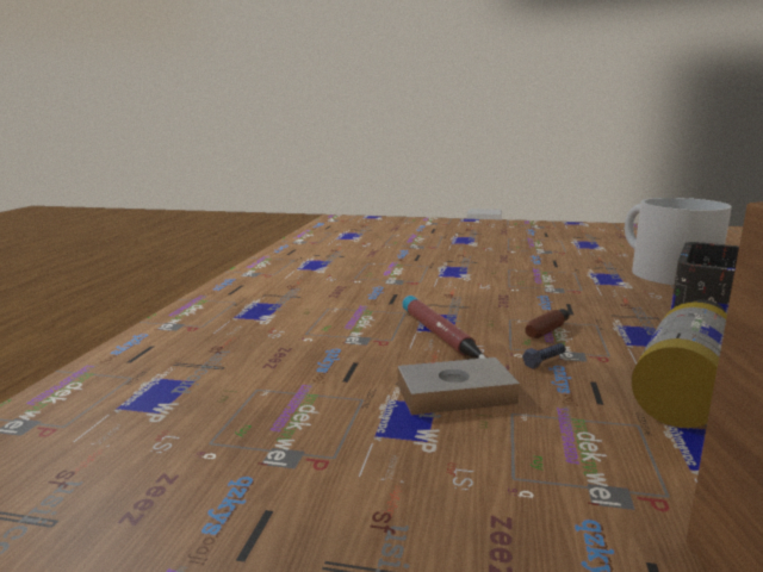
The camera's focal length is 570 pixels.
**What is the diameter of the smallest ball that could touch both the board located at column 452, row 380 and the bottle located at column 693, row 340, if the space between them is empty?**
~64mm

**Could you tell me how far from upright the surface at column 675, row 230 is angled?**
~0°

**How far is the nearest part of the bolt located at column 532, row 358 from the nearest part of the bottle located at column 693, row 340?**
~57mm

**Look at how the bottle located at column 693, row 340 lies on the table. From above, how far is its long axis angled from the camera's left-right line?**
~56°

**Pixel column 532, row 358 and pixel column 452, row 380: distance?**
~72mm

